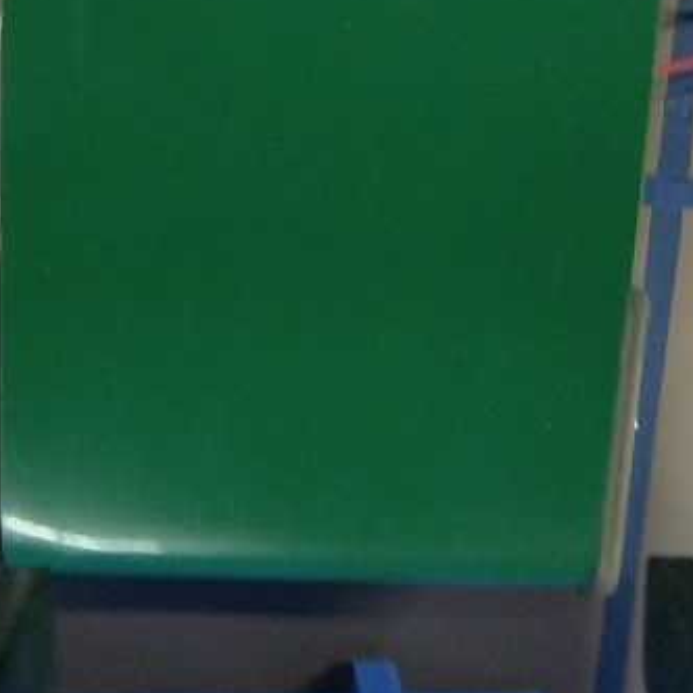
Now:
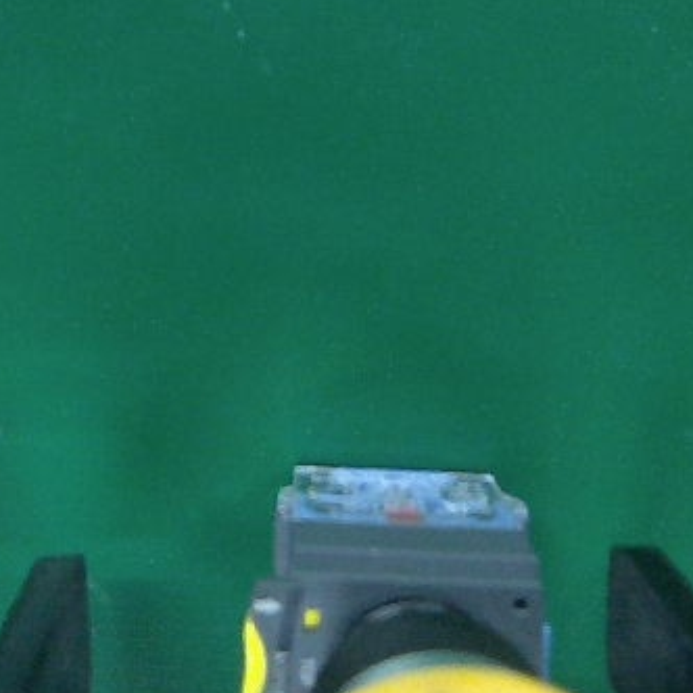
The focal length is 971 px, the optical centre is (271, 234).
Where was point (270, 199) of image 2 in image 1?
out of view
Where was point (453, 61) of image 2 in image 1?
out of view
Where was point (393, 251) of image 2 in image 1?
out of view
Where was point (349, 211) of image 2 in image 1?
out of view
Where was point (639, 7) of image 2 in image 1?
out of view
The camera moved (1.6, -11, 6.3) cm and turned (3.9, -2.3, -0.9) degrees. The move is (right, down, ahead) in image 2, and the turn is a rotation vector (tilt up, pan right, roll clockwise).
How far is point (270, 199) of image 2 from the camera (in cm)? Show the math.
Match in image 1: out of view, so can't triangulate
Depth by eye ≈ 15.0 cm
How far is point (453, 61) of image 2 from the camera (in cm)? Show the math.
Match in image 1: out of view, so can't triangulate
Depth by eye ≈ 14.8 cm
